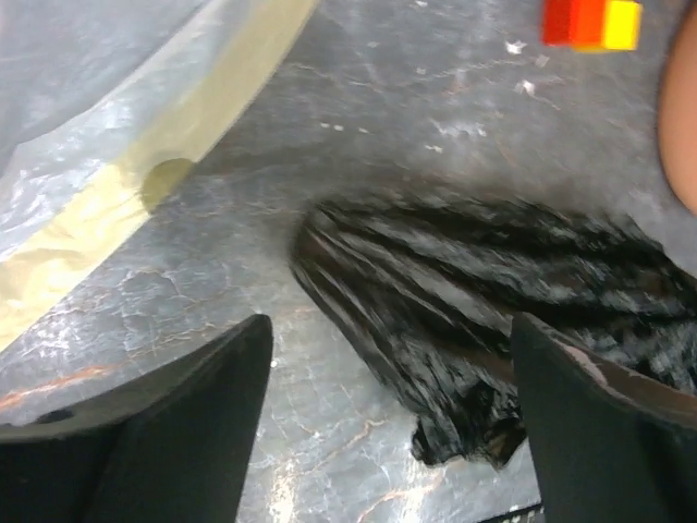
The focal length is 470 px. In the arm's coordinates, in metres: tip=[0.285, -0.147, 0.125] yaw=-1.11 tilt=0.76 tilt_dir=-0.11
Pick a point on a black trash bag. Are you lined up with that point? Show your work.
Black trash bag: pixel (420, 266)
Going straight down, the gripper lands at: (294, 249)
Offset right in the picture ≈ 0.060 m
Offset up in the picture ≈ -0.011 m
Picture right, in the arm's axes = (cos(yaw), sin(yaw)) = (cos(-1.11), sin(-1.11)) = (0.445, -0.896)
Picture up, in the arm's axes = (-sin(yaw), cos(yaw)) = (0.896, 0.445)
Move = offset right × picture right + offset up × picture up = 0.060 × (0.445, -0.896) + (-0.011) × (0.896, 0.445) = (0.017, -0.059) m
Target = tip + move = (0.285, -0.147) + (0.017, -0.059) = (0.302, -0.206) m
Distance to move = √(0.017² + (-0.059)²) = 0.061 m
Lined up (within 0.02 m)? 0.061 ≥ 0.02, so no
